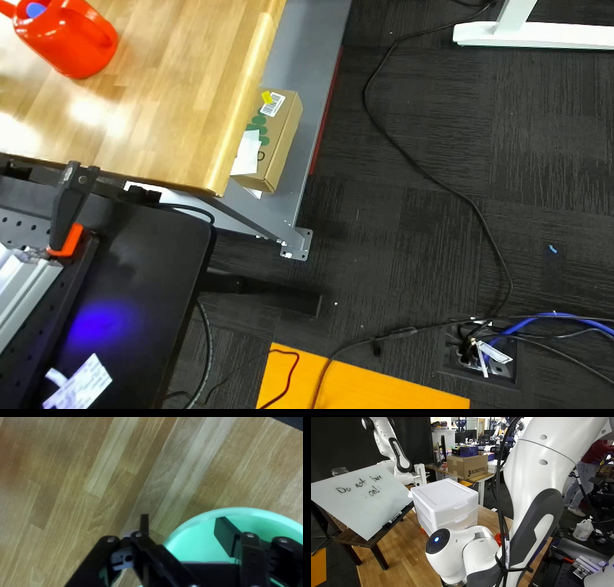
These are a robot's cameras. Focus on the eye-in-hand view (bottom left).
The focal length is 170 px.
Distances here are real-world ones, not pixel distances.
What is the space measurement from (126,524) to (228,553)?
0.123m

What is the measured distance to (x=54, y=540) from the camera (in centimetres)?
23.5

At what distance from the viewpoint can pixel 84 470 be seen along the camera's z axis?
21.8 cm

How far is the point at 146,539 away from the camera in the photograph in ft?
0.383

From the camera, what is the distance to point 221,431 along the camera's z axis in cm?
19.0

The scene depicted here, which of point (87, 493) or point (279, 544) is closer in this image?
point (279, 544)

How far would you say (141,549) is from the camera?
0.104 metres

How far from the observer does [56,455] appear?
0.220 meters

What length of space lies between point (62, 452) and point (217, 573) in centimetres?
22.0

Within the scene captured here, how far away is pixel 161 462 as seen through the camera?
20.3cm

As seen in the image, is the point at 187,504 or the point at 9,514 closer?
the point at 187,504

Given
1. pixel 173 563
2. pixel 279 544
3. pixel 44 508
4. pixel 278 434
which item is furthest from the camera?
pixel 44 508

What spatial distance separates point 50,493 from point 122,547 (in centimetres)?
16.5

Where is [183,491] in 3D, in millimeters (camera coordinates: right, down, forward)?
(37, -14, 203)

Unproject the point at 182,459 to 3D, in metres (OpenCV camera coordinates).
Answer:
(0.035, -0.051, 0.199)

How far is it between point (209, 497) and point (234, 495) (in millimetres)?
26

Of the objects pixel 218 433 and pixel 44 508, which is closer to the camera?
pixel 218 433

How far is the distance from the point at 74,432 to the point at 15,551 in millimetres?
188

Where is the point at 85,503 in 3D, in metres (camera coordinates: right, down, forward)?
(-0.084, 0.001, 0.222)

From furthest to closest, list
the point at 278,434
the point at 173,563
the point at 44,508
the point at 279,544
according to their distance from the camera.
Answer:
the point at 44,508
the point at 278,434
the point at 279,544
the point at 173,563

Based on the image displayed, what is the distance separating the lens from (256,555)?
92 millimetres

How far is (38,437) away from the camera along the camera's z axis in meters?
0.221

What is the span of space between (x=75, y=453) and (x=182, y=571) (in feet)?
0.654
